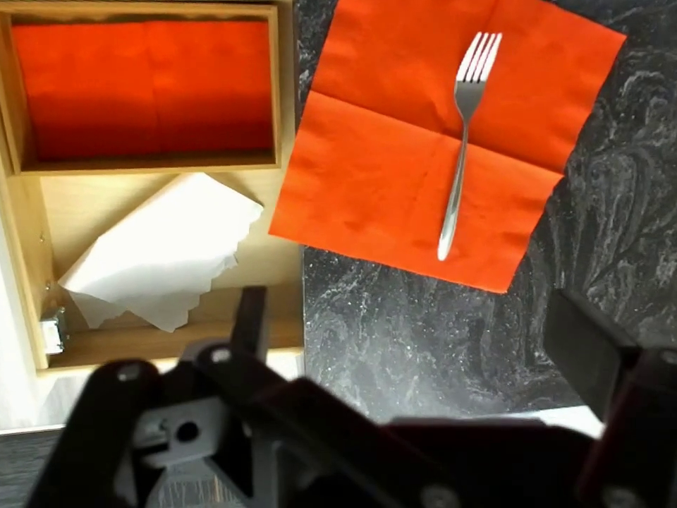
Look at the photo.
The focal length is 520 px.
Identify the one closer to the camera: pixel [319, 397] or the open drawer at [153, 170]. Pixel [319, 397]
If I drew a straight line from the mat at [365, 190] to pixel [34, 185], how long would it be, in cm? 35.1 centimetres
What is the distance between the camera and the fork at [462, 158], in cm? 45.4 centimetres
If I'm looking through this camera, how far away is the mat at [365, 190], in cm? 45.3 centimetres
What depth does the camera see pixel [276, 447] at, in cm? 9.1 centimetres
which of pixel [331, 130] and pixel [90, 353] does the camera see from farther away Pixel [90, 353]
In three-dimensional space, how far apart are pixel [331, 130] and pixel [4, 213], in cm? 32.0 centimetres
hey which is further back, pixel [345, 210] or pixel [34, 185] Pixel [34, 185]
